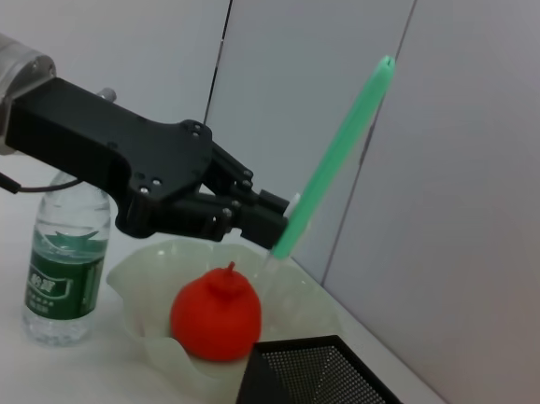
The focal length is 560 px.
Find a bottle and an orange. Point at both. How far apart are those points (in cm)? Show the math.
Bottle: pixel (65, 264), depth ≈ 45.7 cm
Orange: pixel (217, 316), depth ≈ 50.2 cm
Difference across the image ≈ 13.0 cm
Depth difference = 50.2 − 45.7 = 4.5 cm
Total distance = √(difference across the image² + depth difference²) = √(13.0² + 4.5²) = 13.8 cm
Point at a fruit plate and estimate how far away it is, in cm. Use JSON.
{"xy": [137, 283], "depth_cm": 54.1}
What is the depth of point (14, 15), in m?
0.802
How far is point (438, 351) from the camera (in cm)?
55.2
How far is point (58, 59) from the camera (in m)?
0.851
